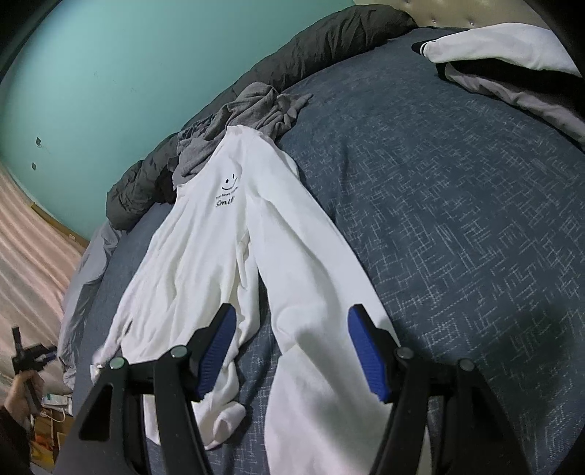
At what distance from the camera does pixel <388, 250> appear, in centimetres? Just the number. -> 16.9
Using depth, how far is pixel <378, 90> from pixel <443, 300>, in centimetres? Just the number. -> 41.9
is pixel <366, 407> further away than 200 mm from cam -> no
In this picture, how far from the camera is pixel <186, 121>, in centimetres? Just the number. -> 102.0
